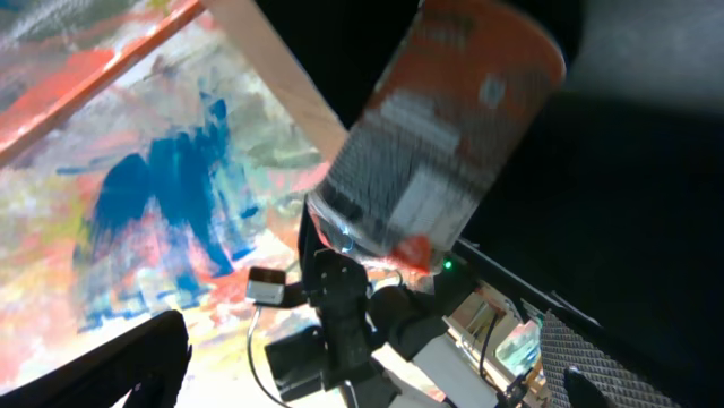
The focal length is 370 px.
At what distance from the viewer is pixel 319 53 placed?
6.94 inches

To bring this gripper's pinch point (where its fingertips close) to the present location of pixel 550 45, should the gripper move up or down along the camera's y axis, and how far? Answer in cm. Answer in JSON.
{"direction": "up", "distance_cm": 9.2}

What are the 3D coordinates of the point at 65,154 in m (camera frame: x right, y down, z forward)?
(-0.739, -0.119, 0.914)

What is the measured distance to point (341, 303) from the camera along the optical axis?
0.383m

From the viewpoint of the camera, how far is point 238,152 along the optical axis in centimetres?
113.5

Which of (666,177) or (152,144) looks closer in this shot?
(666,177)

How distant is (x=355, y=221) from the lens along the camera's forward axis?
0.149m

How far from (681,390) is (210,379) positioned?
160.6 cm

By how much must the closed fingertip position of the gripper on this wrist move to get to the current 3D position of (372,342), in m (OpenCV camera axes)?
(0.017, 0.133, 0.343)

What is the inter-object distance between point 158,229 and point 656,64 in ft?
3.982

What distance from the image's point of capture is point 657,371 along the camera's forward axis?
11.2 centimetres

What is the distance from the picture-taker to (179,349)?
3.72 inches

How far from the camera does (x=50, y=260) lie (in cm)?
98.4

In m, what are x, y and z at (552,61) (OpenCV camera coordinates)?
(0.072, -0.052, 0.135)

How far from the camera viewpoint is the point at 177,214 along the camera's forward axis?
1114mm

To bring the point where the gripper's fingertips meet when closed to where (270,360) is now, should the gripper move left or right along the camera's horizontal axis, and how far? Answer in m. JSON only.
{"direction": "left", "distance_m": 0.098}

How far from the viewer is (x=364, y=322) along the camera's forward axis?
16.69 inches

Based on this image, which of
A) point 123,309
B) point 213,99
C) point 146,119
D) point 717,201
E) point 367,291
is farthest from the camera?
point 123,309

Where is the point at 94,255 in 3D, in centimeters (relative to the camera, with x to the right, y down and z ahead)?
(-75.3, 15.2, 103.6)

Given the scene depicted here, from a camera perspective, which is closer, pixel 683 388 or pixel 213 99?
pixel 683 388

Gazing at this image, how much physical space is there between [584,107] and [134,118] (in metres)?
1.070

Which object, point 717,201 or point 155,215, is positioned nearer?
point 717,201

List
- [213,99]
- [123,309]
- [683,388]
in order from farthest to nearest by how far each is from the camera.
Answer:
[123,309]
[213,99]
[683,388]

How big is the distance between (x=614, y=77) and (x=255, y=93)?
3.510 feet

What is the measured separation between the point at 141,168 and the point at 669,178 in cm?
113.5

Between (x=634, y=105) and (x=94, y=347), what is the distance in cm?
145.0

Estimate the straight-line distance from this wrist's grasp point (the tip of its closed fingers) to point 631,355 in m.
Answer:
0.093
